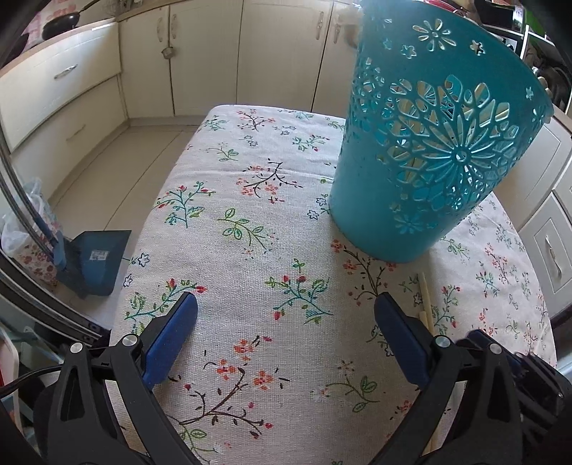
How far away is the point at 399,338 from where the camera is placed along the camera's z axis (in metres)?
0.080

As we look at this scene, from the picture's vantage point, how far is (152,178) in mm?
786

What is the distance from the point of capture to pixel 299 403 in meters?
0.089

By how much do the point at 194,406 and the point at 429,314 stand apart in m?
0.162

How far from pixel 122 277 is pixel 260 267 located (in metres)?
0.619

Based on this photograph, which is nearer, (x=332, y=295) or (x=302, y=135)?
(x=332, y=295)

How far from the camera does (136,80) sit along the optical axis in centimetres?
78.1

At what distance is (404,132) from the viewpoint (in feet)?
0.278

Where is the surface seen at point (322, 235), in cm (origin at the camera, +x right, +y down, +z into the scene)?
(2.8, 0.2, 16.0)

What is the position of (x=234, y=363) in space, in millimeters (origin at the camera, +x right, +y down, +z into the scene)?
(-26, 69, 99)

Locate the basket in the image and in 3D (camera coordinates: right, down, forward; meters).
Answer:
(429, 150), at (0.067, -0.038, 0.080)

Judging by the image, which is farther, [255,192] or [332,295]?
[255,192]

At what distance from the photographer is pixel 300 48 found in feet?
2.267

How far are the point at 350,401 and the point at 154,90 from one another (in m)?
1.368

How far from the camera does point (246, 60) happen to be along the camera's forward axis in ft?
2.471

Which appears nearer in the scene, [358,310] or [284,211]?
[358,310]

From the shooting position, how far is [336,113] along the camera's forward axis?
3.044 ft

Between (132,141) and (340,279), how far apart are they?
1.323 metres
